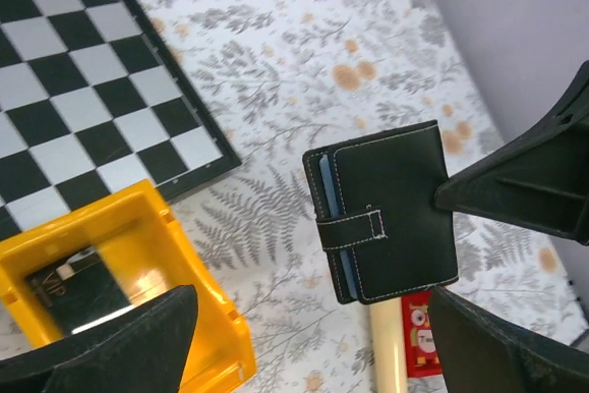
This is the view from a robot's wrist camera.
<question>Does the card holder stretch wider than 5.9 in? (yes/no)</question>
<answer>no</answer>
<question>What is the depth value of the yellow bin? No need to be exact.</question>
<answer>It's about 14 in away.</answer>
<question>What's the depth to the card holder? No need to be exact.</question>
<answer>10 in, roughly.</answer>
